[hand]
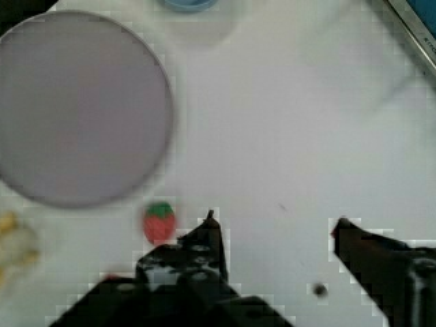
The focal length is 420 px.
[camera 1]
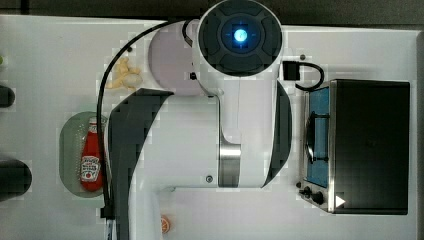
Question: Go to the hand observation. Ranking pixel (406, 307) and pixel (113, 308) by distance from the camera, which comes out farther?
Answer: pixel (406, 307)

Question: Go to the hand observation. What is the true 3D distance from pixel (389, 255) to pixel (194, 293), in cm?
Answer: roughly 7.2 centimetres

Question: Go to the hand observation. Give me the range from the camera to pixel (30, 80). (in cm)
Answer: roughly 50.1 centimetres

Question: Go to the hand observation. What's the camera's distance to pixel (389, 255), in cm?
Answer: roughly 13.9 centimetres

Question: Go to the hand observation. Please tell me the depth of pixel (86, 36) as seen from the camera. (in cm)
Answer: roughly 50.7 centimetres

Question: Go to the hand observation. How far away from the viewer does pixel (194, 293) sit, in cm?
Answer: roughly 10.1 centimetres

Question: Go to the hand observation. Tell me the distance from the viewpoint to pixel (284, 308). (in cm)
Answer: roughly 53.3 centimetres

